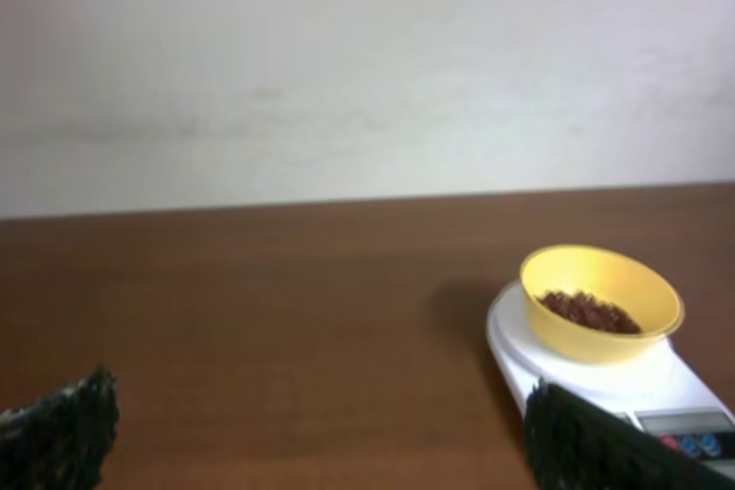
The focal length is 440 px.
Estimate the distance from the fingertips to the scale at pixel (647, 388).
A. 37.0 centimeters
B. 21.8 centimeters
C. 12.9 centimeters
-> A.
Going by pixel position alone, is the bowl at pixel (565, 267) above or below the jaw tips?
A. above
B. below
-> A.
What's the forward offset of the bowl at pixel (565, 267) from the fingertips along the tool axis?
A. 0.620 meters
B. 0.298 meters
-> B.
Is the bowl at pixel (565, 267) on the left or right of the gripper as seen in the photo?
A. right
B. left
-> A.
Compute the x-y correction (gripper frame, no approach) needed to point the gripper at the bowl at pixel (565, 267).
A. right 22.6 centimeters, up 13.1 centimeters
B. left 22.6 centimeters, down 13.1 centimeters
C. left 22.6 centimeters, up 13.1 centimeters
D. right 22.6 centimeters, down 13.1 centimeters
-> D.
